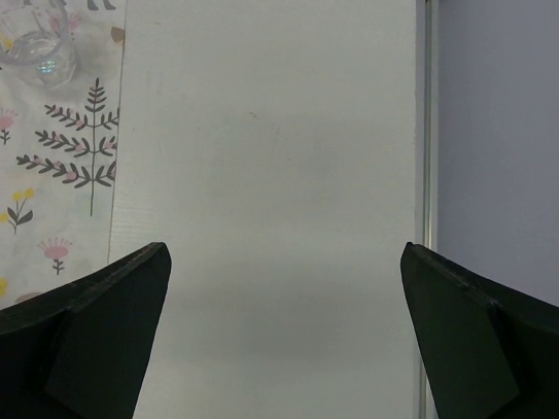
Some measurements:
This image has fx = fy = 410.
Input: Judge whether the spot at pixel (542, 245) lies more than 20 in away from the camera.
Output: Nope
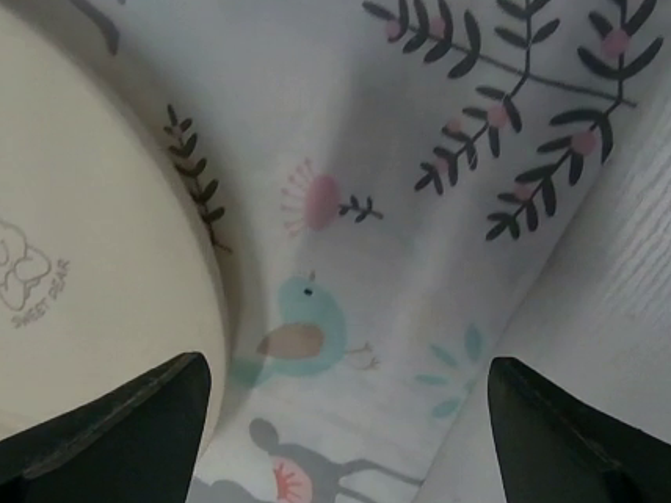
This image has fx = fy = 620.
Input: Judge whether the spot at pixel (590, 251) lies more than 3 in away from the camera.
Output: Yep
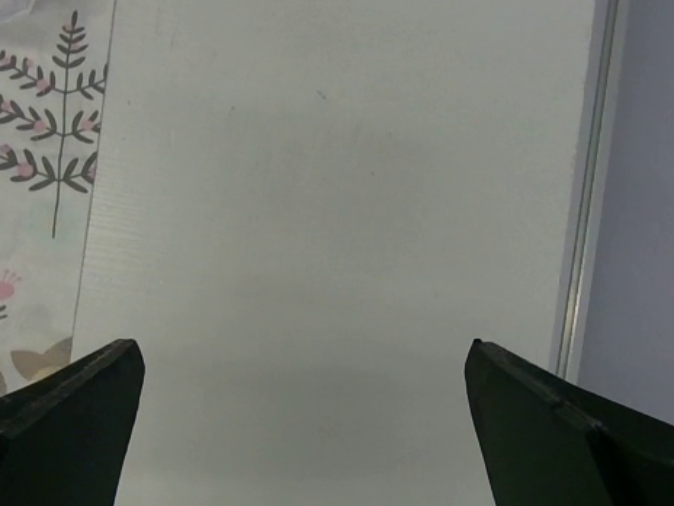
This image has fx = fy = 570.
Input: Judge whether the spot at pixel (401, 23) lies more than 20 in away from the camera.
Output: Nope
